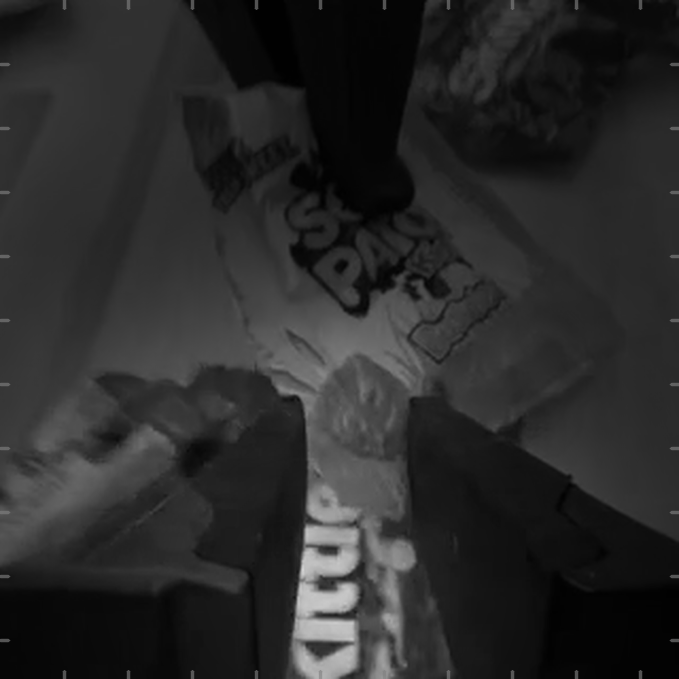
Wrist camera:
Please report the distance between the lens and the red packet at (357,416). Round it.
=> 11 cm
